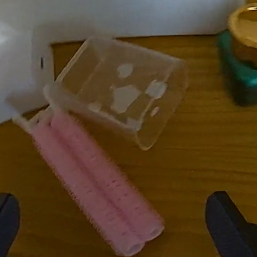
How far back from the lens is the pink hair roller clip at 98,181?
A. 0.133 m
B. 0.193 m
A. 0.133 m
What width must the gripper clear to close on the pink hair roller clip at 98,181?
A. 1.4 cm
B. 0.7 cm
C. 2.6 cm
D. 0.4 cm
C. 2.6 cm
